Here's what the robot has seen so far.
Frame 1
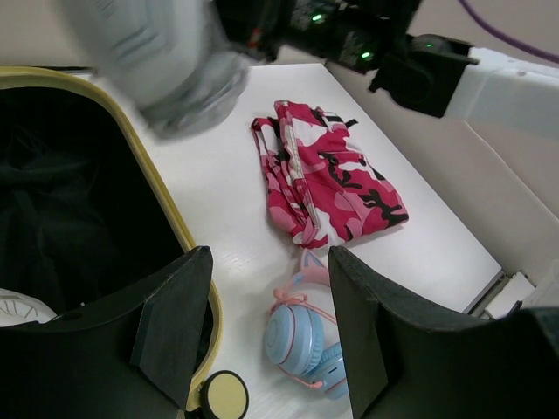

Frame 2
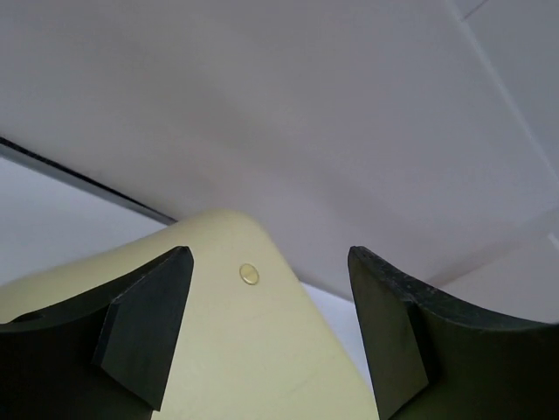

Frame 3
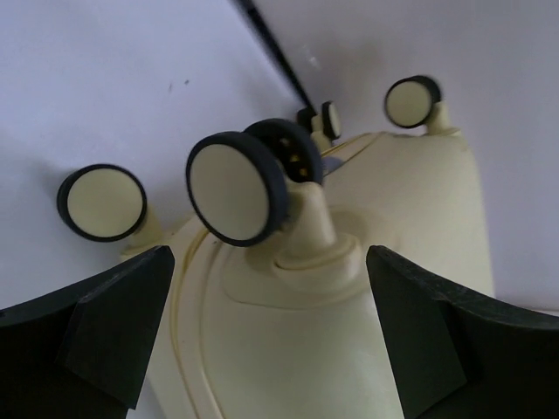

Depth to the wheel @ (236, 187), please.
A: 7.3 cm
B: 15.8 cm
B
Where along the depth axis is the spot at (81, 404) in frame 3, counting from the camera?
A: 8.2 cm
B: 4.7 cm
A
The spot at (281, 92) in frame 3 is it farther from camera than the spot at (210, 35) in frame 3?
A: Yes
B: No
A
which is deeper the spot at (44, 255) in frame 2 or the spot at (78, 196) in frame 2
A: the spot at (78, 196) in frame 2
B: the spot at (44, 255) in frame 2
A
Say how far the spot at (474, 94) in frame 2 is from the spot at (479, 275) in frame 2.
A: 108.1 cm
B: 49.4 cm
B
